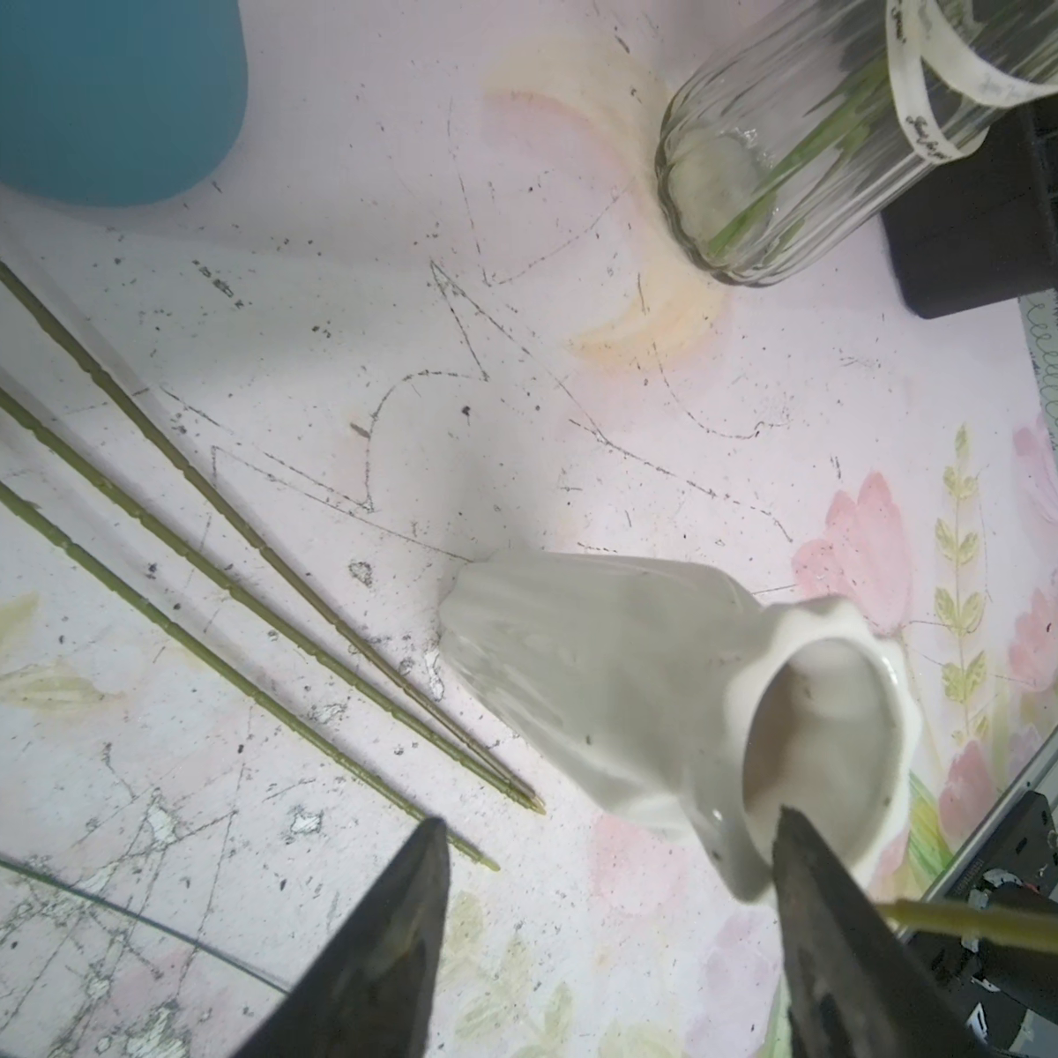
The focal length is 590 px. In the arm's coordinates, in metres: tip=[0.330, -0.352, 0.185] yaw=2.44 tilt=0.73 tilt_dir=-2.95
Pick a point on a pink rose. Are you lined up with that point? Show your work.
Pink rose: at (854, 563)
Spot straight below the gripper: (411, 679)
Error right in the picture ≈ 0.268 m
Error up in the picture ≈ 0.043 m
Picture right, in the arm's axes = (cos(yaw), sin(yaw)) = (cos(2.44), sin(2.44)) = (-0.764, 0.645)
Picture up, in the arm's axes = (-sin(yaw), cos(yaw)) = (-0.645, -0.764)
Move = error right × picture right + error up × picture up = 0.268 × (-0.764, 0.645) + 0.043 × (-0.645, -0.764) = (-0.232, 0.140) m
Target = tip + move = (0.330, -0.352) + (-0.232, 0.140) = (0.098, -0.212) m
Distance to move = √((-0.232)² + 0.140²) = 0.271 m
Lined up (within 0.02 m)? 0.271 ≥ 0.02, so no
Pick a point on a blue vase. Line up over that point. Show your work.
Blue vase: at (78, 97)
Spot straight below the gripper: (411, 679)
Error right in the picture ≈ -0.096 m
Error up in the picture ≈ 0.153 m
Picture right, in the arm's axes = (cos(yaw), sin(yaw)) = (cos(2.44), sin(2.44)) = (-0.764, 0.645)
Picture up, in the arm's axes = (-sin(yaw), cos(yaw)) = (-0.645, -0.764)
Move = error right × picture right + error up × picture up = -0.096 × (-0.764, 0.645) + 0.153 × (-0.645, -0.764) = (-0.025, -0.179) m
Target = tip + move = (0.330, -0.352) + (-0.025, -0.179) = (0.305, -0.531) m
Distance to move = √((-0.025)² + (-0.179)²) = 0.181 m
Lined up to begin with (within 0.02 m)? 0.181 ≥ 0.02, so no
